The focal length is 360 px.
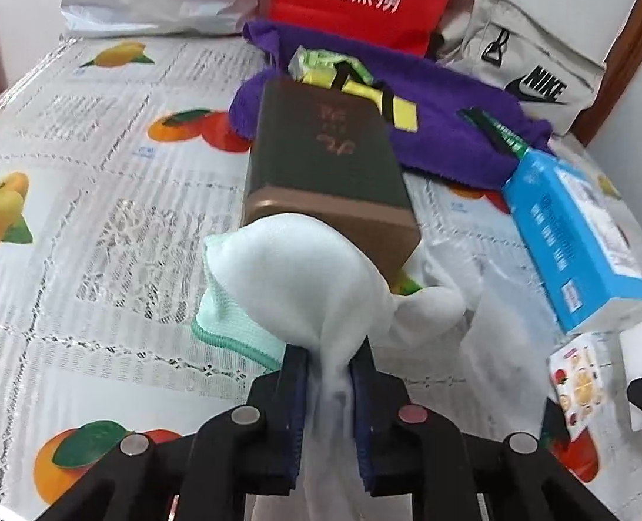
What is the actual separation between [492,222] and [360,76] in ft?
0.612

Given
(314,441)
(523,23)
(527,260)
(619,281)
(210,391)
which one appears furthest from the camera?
(523,23)

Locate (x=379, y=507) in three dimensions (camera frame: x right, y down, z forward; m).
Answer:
(0.025, 0.106, 0.127)

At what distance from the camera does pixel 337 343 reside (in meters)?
0.104

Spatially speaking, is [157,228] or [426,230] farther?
[426,230]

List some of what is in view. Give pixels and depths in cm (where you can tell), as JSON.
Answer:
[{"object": "white glove", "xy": [296, 274], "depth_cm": 10.7}, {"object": "purple towel", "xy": [425, 121]}, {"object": "mint cloth", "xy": [231, 322], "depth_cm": 13.4}, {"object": "dark box", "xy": [331, 163], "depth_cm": 16.5}]

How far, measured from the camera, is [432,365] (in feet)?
0.609

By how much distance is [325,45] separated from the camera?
1.205 feet

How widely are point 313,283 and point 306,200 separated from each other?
5.1cm

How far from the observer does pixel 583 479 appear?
0.157m

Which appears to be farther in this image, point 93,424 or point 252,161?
point 252,161

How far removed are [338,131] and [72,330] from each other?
169 millimetres

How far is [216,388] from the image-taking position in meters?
0.148

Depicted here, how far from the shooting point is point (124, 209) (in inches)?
7.50

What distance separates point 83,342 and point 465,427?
19.7 cm

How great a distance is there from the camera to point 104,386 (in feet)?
0.432

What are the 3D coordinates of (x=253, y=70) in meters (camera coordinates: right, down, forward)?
(-0.071, -0.195, 0.332)

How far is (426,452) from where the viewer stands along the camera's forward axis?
63 mm
